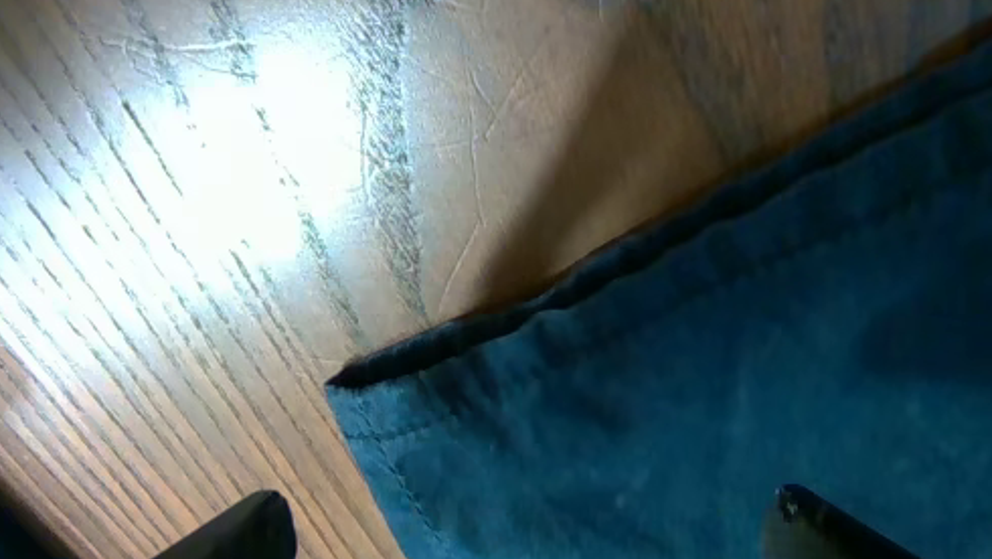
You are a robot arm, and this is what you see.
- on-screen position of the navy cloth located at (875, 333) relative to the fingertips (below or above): above
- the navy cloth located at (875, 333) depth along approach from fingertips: 0.03 m
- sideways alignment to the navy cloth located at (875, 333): 0.06 m right
